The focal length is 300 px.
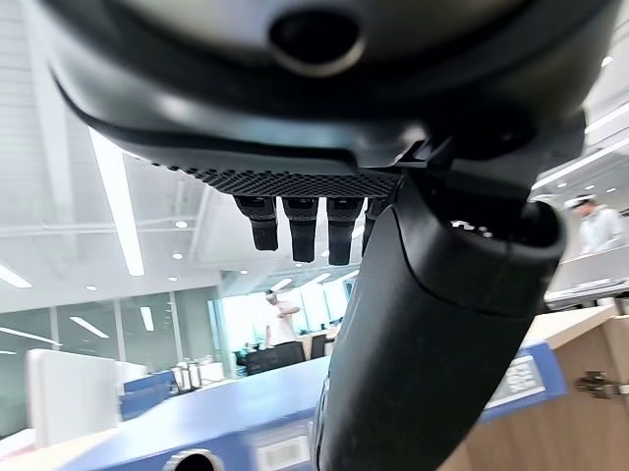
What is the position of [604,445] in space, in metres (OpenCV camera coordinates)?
(0.344, 0.248, 0.362)

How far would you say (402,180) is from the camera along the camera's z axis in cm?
6.8

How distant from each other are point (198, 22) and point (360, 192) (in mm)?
59

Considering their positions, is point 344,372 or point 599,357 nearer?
point 344,372

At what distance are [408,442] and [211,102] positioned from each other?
0.082 m

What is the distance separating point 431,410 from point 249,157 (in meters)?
0.067

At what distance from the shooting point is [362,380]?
0.233 feet

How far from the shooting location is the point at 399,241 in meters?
0.061

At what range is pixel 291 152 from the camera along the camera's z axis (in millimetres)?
64

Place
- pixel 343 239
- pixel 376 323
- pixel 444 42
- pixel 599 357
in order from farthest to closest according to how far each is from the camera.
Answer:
pixel 599 357
pixel 343 239
pixel 376 323
pixel 444 42

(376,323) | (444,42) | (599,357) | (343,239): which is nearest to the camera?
(444,42)

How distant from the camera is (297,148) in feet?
0.205

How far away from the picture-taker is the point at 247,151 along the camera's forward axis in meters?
0.063

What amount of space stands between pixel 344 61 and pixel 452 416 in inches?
2.85

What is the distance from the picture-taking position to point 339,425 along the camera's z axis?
0.255ft

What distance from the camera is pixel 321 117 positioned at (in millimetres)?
55

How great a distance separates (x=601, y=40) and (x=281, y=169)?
63mm

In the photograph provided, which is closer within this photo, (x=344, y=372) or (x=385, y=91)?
(x=385, y=91)

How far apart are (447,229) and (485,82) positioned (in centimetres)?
2.5

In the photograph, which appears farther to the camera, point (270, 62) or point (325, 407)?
point (325, 407)

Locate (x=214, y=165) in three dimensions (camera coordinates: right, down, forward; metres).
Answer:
(-0.027, -0.019, 0.070)

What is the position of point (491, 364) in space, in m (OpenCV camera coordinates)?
(0.032, 0.023, 0.059)

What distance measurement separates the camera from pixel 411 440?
6.7cm
